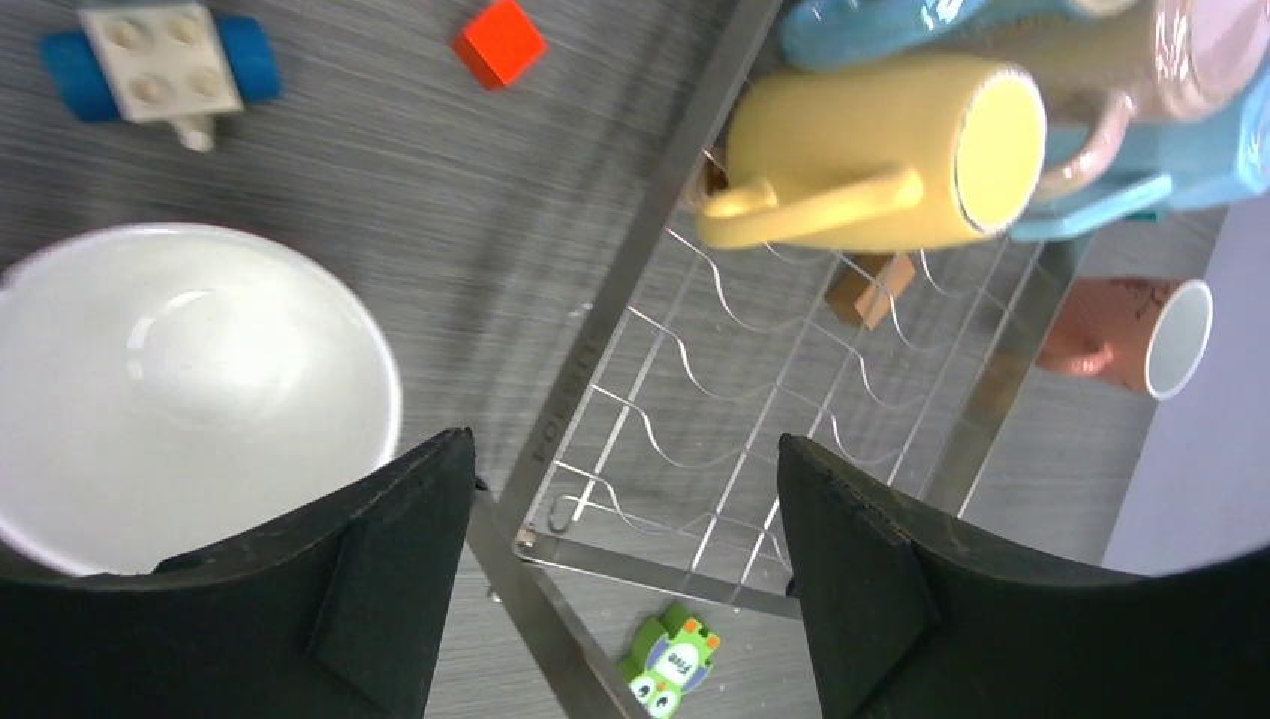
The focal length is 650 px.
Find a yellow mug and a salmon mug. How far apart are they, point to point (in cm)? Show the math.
Yellow mug: pixel (888, 150), depth ≈ 22.6 cm
Salmon mug: pixel (1126, 337), depth ≈ 42.8 cm
Difference across the image ≈ 24.7 cm
Depth difference = 42.8 - 22.6 = 20.2 cm
Total distance = sqrt(difference across the image^2 + depth difference^2) = sqrt(24.7^2 + 20.2^2) = 31.9 cm
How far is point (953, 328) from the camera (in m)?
0.477
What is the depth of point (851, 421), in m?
0.448
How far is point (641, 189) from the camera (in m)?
0.329
